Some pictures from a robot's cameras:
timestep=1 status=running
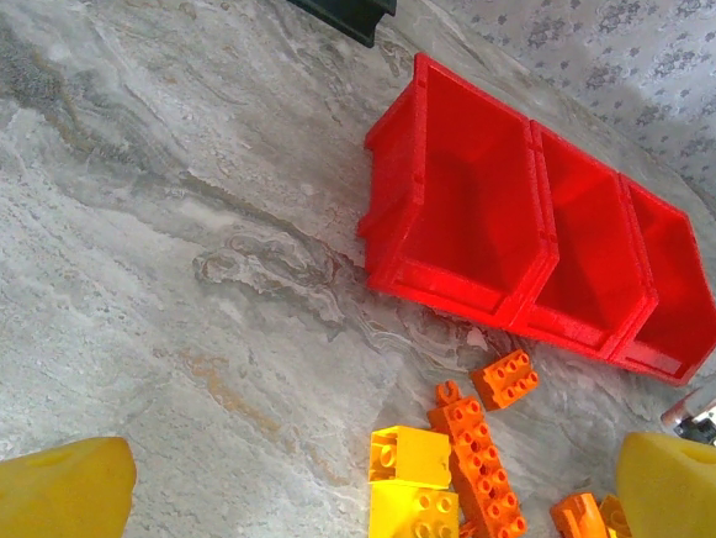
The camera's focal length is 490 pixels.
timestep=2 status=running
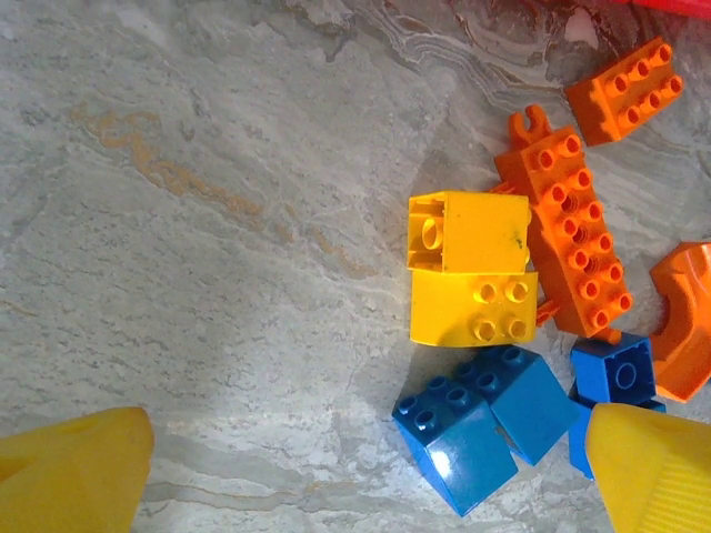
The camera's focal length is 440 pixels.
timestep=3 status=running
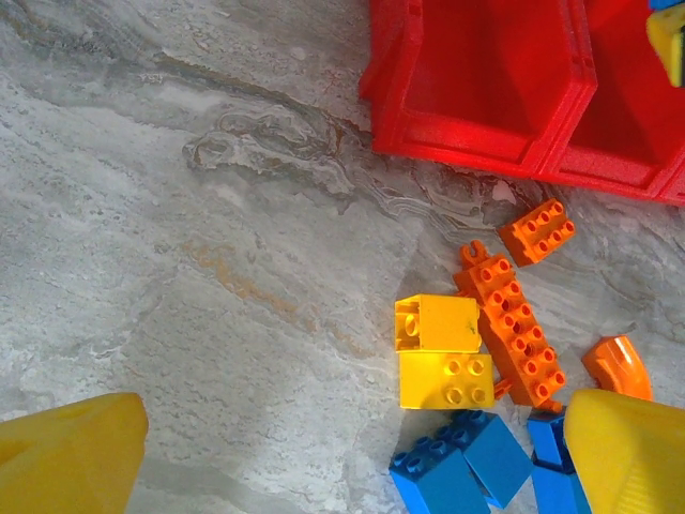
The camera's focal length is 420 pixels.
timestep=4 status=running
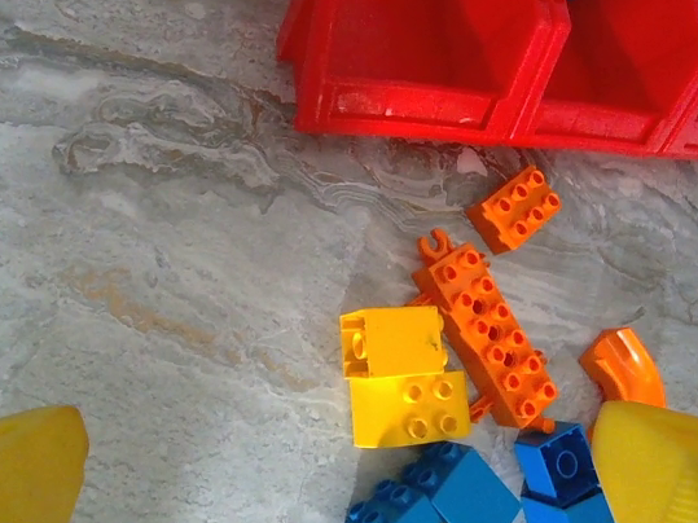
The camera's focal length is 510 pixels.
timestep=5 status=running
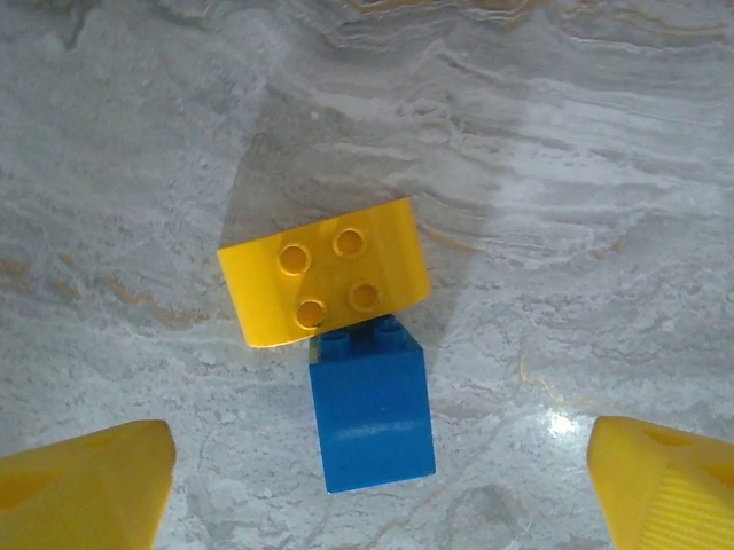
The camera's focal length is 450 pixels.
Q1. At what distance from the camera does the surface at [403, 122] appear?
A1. 146 mm

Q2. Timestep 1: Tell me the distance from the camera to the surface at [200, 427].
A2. 260 mm

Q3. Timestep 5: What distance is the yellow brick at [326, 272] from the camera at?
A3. 127 mm

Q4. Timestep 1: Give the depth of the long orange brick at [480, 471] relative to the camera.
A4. 320 mm

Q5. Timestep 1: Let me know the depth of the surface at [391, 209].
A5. 324 mm

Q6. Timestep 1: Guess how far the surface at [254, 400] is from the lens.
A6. 280 mm

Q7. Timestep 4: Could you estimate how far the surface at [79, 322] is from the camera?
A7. 214 mm

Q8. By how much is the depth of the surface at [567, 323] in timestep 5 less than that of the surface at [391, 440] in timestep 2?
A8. 33 mm

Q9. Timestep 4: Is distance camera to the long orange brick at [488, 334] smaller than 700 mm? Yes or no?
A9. yes

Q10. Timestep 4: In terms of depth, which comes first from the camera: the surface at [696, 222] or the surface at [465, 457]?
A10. the surface at [465, 457]

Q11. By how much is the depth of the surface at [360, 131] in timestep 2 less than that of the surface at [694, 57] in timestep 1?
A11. 453 mm

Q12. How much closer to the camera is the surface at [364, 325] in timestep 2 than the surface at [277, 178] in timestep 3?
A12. 69 mm

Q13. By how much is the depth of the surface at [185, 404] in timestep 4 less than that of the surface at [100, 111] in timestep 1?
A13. 81 mm

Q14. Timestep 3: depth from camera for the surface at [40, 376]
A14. 193 mm

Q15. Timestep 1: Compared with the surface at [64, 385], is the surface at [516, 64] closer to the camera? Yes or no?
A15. no

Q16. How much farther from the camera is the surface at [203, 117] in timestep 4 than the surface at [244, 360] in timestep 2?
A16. 81 mm

